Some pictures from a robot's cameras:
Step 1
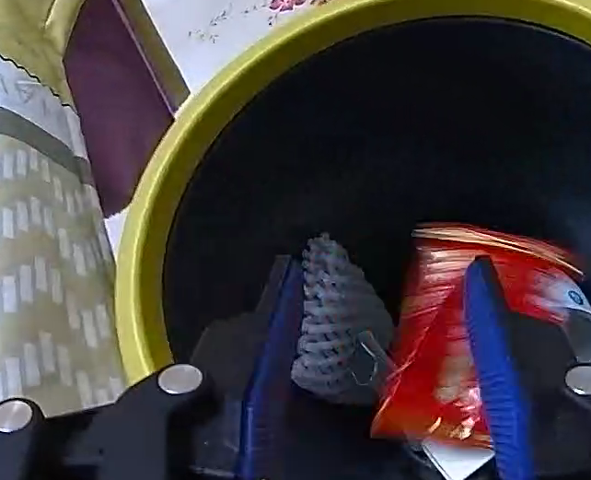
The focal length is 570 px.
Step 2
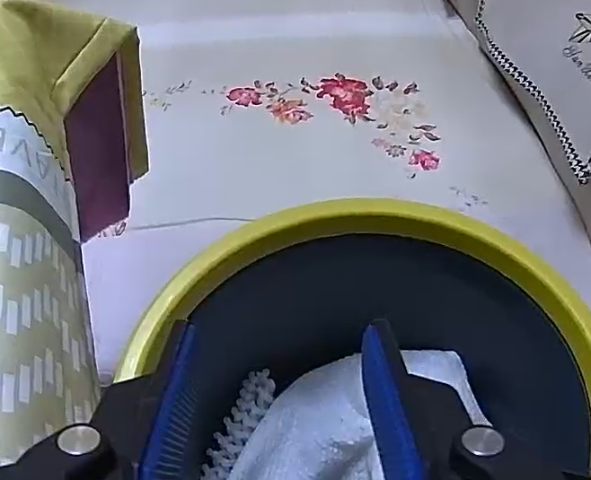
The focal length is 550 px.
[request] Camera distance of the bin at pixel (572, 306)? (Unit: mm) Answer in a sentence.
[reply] Judging by eye, the bin at pixel (572, 306) is 248 mm from the camera.
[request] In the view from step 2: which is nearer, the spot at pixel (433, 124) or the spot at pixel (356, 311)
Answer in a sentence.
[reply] Between the spot at pixel (433, 124) and the spot at pixel (356, 311), the one more in the foreground is the spot at pixel (356, 311).
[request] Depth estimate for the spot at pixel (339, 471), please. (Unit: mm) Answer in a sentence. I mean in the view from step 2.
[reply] The camera is separated from the spot at pixel (339, 471) by 309 mm.
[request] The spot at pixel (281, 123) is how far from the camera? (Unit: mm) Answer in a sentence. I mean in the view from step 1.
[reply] The depth of the spot at pixel (281, 123) is 263 mm.
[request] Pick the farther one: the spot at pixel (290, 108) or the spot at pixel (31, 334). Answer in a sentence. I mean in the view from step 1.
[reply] Out of the spot at pixel (290, 108) and the spot at pixel (31, 334), the one further from the camera is the spot at pixel (290, 108).
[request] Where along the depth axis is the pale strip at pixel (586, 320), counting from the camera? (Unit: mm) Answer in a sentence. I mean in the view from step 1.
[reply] The pale strip at pixel (586, 320) sits 293 mm from the camera.
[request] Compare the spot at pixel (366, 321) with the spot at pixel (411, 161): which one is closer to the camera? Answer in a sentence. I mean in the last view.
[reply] The nearer to the camera, of the spot at pixel (366, 321) and the spot at pixel (411, 161), is the spot at pixel (366, 321).
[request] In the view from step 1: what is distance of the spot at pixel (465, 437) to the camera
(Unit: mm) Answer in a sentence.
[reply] The camera sees the spot at pixel (465, 437) at a depth of 258 mm.
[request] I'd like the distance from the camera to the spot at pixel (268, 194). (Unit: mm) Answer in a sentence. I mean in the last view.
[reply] From where the picture was taken, the spot at pixel (268, 194) is about 951 mm away.
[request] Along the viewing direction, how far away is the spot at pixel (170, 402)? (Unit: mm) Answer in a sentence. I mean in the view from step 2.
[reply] Judging by eye, the spot at pixel (170, 402) is 96 mm from the camera.
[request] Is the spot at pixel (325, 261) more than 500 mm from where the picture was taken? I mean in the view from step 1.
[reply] No
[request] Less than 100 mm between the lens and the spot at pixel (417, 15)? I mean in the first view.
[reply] No
